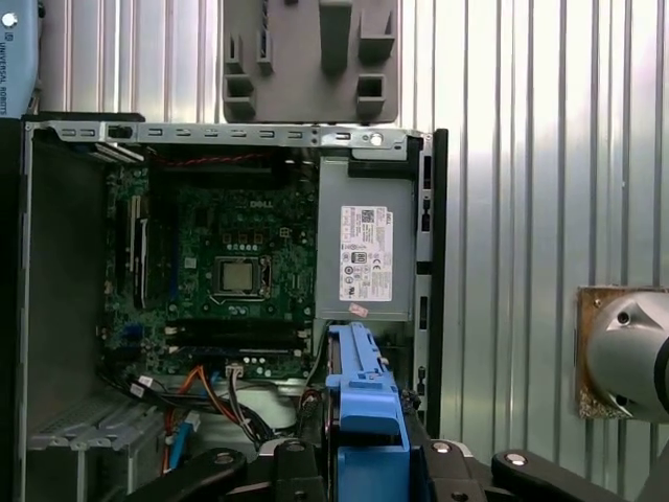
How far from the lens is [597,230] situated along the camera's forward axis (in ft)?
1.628

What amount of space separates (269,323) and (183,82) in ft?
1.001

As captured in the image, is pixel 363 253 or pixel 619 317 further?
pixel 619 317

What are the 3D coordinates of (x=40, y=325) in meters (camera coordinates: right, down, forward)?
(-0.250, 0.060, 0.348)

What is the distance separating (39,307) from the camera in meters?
0.345

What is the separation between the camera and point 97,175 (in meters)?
0.462

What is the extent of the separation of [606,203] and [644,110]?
0.402 ft

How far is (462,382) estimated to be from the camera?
0.496 metres

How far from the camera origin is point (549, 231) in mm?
495

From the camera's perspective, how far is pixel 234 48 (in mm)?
471

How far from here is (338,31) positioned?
1.310 ft

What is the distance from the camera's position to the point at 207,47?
0.492m

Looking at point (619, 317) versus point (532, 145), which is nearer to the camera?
point (619, 317)

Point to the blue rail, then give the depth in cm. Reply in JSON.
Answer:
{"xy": [361, 402], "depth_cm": 12.6}

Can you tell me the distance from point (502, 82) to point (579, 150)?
0.409ft

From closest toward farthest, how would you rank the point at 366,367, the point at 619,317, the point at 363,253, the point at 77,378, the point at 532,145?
the point at 366,367 → the point at 363,253 → the point at 77,378 → the point at 619,317 → the point at 532,145

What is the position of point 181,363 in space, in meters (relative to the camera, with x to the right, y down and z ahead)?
(-0.176, 0.124, 0.474)

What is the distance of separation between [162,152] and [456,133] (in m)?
0.331
